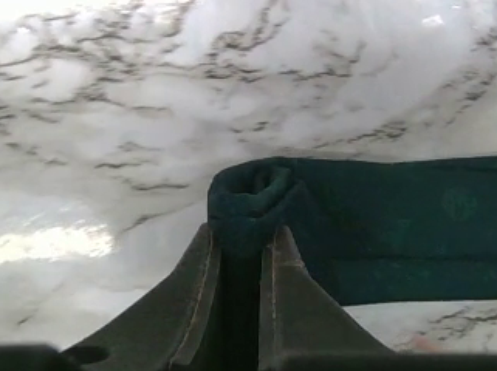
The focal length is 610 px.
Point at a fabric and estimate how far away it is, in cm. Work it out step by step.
Position in the image: (466, 228)
Endpoints: (454, 159), (456, 299)
Size in pixels = sqrt((456 - 454)**2 + (299 - 159)**2) = 140 px
Real size ~ 5.1 cm
Distance from the camera = focal length * real size / size in pixels = 610 * 5.1 / 140 = 22.2 cm
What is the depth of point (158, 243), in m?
0.203
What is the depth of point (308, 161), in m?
0.202
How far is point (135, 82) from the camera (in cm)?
19.3
